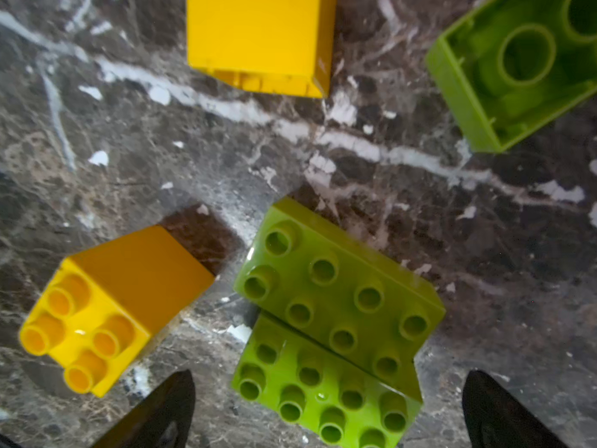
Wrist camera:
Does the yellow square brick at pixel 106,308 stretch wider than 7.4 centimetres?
No
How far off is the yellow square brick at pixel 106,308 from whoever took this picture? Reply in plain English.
Approximately 8.2 centimetres.
